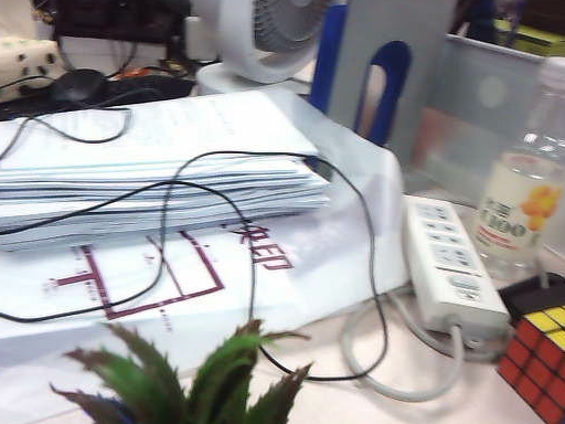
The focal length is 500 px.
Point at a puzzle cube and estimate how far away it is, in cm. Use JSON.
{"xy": [543, 363], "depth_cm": 34.6}
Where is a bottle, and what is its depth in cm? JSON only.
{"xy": [518, 203], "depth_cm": 45.0}
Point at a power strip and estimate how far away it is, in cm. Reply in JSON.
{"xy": [455, 289], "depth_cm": 39.7}
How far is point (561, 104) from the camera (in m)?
0.413
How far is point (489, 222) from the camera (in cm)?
47.5
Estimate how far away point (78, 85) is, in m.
0.637
